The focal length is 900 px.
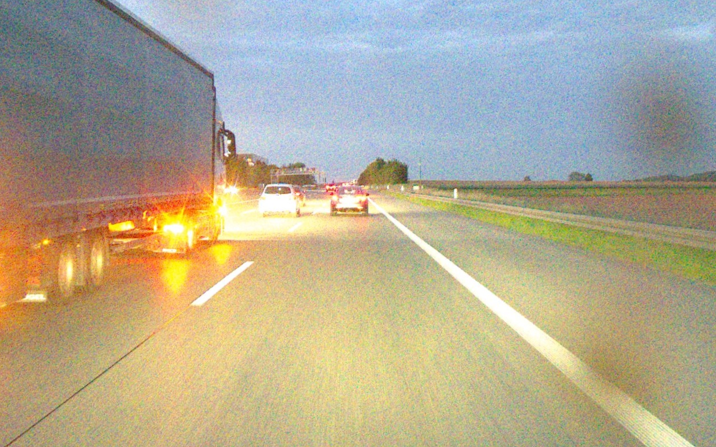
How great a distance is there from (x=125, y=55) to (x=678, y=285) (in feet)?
29.8

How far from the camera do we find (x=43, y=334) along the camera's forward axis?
9.17 meters

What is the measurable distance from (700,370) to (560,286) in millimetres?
6282

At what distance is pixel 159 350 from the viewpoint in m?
8.33

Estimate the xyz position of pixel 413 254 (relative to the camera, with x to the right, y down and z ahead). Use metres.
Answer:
(1.23, 0.66, 20.01)

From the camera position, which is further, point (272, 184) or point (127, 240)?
point (272, 184)

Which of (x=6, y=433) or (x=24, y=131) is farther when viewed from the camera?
(x=24, y=131)

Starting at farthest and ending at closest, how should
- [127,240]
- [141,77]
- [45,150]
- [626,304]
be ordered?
1. [127,240]
2. [141,77]
3. [626,304]
4. [45,150]

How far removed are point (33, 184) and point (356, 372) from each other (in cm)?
456

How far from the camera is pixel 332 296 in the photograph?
1243 cm

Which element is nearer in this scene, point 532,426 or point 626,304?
point 532,426

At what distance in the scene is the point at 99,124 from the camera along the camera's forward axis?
12.2 metres

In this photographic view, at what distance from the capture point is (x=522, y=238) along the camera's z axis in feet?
86.5

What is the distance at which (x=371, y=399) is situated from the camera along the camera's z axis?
6533 mm

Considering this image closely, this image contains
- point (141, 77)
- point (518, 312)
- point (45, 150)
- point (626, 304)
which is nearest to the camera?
point (45, 150)

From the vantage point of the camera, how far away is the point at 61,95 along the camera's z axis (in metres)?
10.7

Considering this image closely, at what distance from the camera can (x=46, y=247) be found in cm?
1047

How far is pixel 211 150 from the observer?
2144cm

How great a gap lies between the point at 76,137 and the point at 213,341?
390cm

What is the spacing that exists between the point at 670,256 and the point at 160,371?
12.2 meters

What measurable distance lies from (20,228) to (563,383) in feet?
18.9

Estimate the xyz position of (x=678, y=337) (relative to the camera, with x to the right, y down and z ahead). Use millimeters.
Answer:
(3239, 1104, 9152)

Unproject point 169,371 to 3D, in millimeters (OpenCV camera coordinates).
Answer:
(-1535, 1145, 7429)
